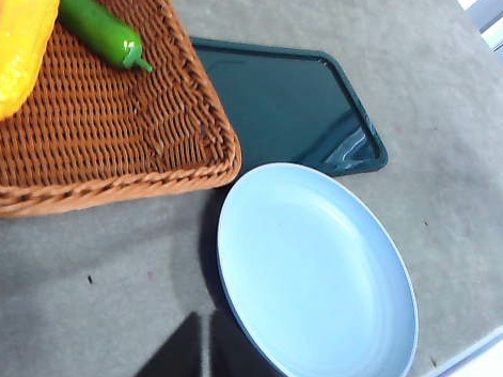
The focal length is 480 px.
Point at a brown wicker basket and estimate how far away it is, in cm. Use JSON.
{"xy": [97, 187], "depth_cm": 27.6}
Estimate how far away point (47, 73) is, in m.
0.365
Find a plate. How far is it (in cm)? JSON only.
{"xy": [317, 277], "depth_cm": 41.9}
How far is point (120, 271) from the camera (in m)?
0.330
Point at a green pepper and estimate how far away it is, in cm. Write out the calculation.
Pixel: (87, 20)
Edge pixels: (69, 30), (95, 0)
Apparent size = √((95 - 69)² + (30 - 0)²) = 40 px
Actual size ≈ 3.1 cm
Depth = focal length · actual size / apparent size = 480 · 3.1 / 40 = 37.2 cm
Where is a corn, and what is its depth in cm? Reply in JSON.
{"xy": [11, 41], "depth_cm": 30.3}
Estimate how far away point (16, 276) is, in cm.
29.5
